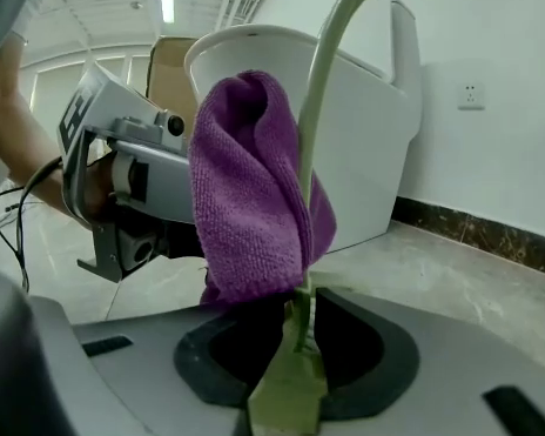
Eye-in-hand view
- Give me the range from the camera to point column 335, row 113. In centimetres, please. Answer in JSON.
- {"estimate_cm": 26.8}
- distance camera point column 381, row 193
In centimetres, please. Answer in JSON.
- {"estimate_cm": 39.8}
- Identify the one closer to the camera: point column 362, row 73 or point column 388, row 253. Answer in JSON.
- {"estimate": "point column 362, row 73"}
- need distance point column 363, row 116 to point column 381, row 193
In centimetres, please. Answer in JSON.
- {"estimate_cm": 20.3}
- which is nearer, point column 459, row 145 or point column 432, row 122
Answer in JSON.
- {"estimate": "point column 459, row 145"}
